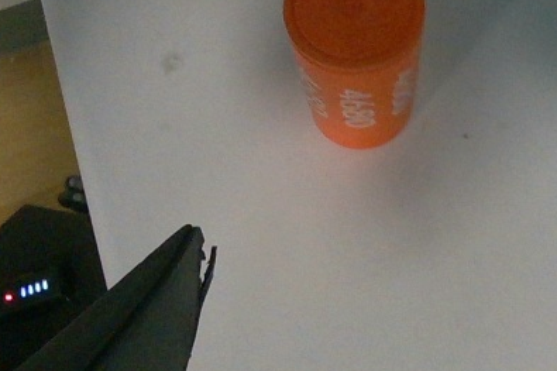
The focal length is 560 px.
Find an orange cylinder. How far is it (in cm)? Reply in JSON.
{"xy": [354, 4], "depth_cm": 17.9}
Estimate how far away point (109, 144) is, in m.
0.246
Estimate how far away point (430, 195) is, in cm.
23.8
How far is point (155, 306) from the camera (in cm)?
8.0
